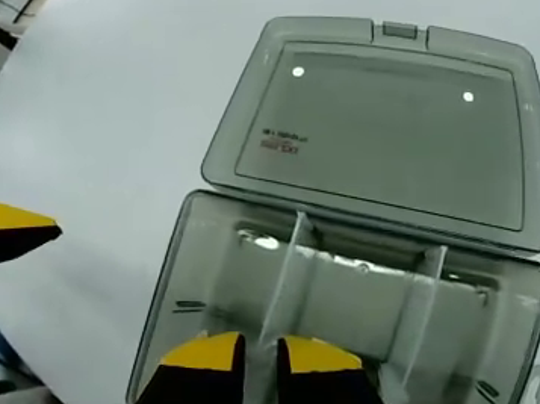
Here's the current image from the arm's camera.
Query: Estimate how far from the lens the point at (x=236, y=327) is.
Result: 16.2 centimeters
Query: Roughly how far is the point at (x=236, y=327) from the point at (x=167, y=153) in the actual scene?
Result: 12.4 centimeters
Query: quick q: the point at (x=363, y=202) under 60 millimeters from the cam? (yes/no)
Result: no
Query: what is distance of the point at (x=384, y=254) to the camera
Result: 14.5 centimeters
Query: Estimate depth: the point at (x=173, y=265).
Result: 13.6 centimeters
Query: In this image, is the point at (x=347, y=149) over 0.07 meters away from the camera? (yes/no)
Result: yes
